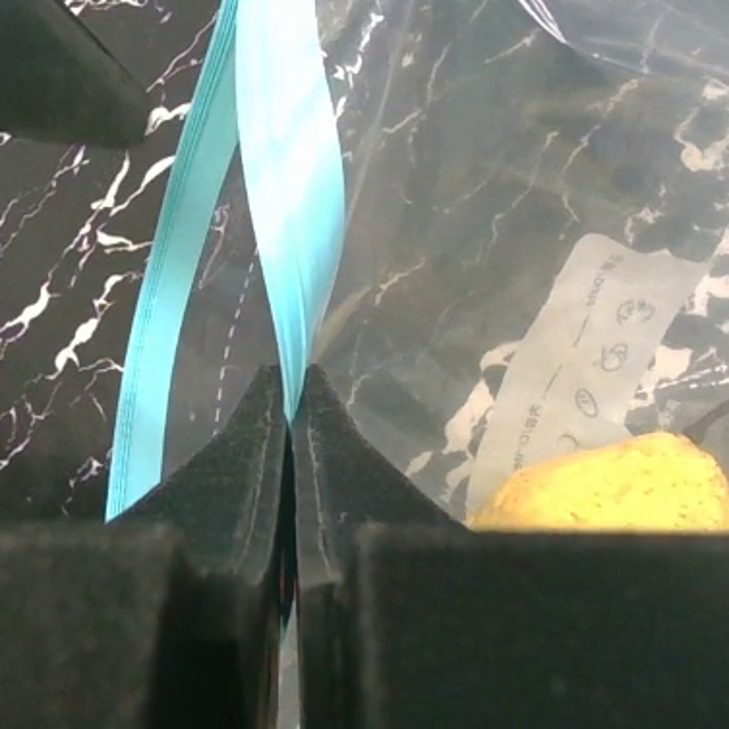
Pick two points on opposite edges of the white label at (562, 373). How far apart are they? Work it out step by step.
Physical span: about 4.4 cm
Edges: (517, 352), (629, 405)
Apparent span = sqrt((629 - 517)^2 + (405 - 352)^2) = 124 px
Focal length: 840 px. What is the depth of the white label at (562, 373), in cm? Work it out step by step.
Depth = focal length * physical span / apparent span = 840 * 4.4 / 124 = 29.8 cm
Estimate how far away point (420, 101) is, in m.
0.356
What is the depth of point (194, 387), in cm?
34.6
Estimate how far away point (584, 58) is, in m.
0.347
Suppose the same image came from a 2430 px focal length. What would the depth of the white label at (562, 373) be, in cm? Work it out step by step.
Depth = focal length * physical span / apparent span = 2430 * 4.4 / 124 = 86.2 cm
